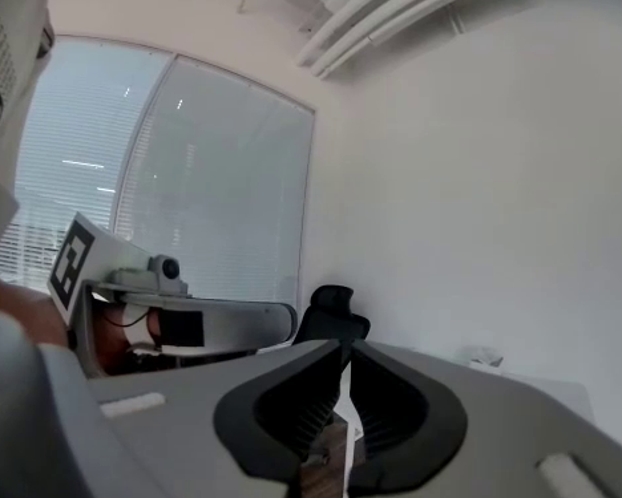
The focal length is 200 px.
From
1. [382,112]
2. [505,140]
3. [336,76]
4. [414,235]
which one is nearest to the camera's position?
[505,140]

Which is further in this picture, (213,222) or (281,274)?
(281,274)

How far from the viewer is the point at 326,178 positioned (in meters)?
1.501

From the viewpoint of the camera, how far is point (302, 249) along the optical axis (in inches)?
55.65

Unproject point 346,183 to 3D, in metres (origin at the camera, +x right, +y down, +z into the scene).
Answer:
(0.265, -0.509, 1.496)

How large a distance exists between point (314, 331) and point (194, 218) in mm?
985

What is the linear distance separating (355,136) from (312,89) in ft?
1.820

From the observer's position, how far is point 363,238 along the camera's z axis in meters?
1.312

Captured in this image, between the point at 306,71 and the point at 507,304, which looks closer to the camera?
the point at 507,304

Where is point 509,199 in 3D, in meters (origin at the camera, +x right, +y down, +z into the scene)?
(0.818, -0.207, 0.577)

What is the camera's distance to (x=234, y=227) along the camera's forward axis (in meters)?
1.188

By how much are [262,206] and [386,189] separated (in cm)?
79.2

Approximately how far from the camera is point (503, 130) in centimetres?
57.0

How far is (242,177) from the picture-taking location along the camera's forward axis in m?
1.199

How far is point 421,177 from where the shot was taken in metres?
0.956

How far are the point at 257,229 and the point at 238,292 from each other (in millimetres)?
406

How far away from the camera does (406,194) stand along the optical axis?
104.4cm

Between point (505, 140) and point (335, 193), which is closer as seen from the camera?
point (505, 140)

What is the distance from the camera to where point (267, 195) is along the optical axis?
128.8 centimetres

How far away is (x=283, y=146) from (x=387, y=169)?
73.1cm

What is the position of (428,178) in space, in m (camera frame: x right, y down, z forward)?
(0.621, -0.382, 0.921)

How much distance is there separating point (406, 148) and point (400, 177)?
0.193m

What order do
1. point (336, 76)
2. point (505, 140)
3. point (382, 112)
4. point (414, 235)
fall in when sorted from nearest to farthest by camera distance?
1. point (505, 140)
2. point (414, 235)
3. point (382, 112)
4. point (336, 76)
